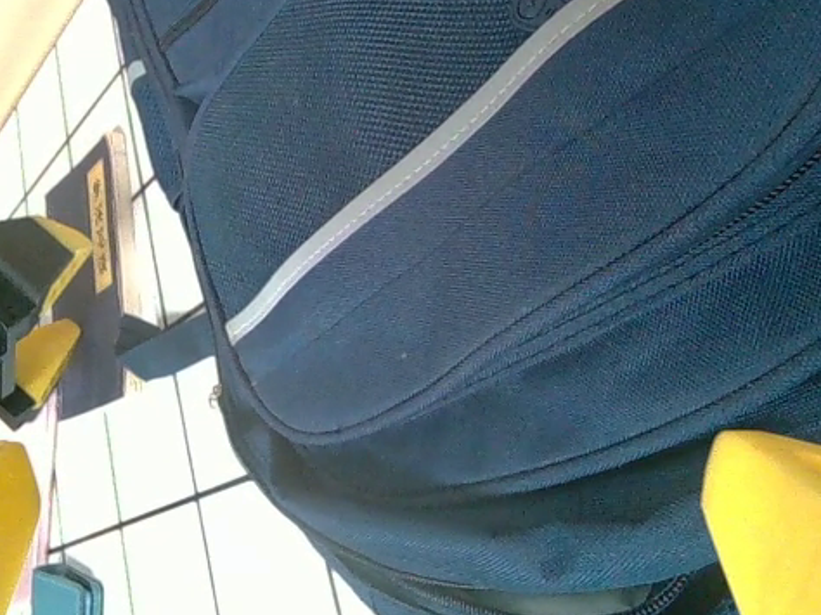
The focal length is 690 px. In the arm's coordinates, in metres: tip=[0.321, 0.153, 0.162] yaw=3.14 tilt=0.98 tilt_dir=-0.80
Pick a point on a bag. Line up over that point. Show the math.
Bag: pixel (536, 187)
Spot straight below the gripper: (661, 413)
Gap right in the picture ≈ -0.017 m
Gap up in the picture ≈ 0.053 m
Picture right, in the arm's axes = (cos(yaw), sin(yaw)) = (cos(3.14), sin(3.14)) = (-1.000, 0.002)
Picture up, in the arm's axes = (-sin(yaw), cos(yaw)) = (-0.002, -1.000)
Move = gap right · picture right + gap up · picture up = -0.017 · (-1.000, 0.002) + 0.053 · (-0.002, -1.000) = (0.017, -0.053) m
New position = tip + move = (0.321, 0.153) + (0.017, -0.053) = (0.338, 0.100) m
Distance to move = √(0.017² + (-0.053)²) = 0.056 m
Lined up before the move (within 0.02 m)? 0.056 ≥ 0.02, so no
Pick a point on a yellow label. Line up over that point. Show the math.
Yellow label: pixel (97, 177)
Spot straight below the gripper: (661, 413)
Gap right in the picture ≈ -0.405 m
Gap up in the picture ≈ 0.138 m
Picture right, in the arm's axes = (cos(yaw), sin(yaw)) = (cos(3.14), sin(3.14)) = (-1.000, 0.002)
Picture up, in the arm's axes = (-sin(yaw), cos(yaw)) = (-0.002, -1.000)
Move = gap right · picture right + gap up · picture up = -0.405 · (-1.000, 0.002) + 0.138 · (-0.002, -1.000) = (0.405, -0.139) m
New position = tip + move = (0.321, 0.153) + (0.405, -0.139) = (0.726, 0.014) m
Distance to move = √(0.405² + (-0.139)²) = 0.428 m
Lined up before the move (within 0.02 m)? 0.428 ≥ 0.02, so no
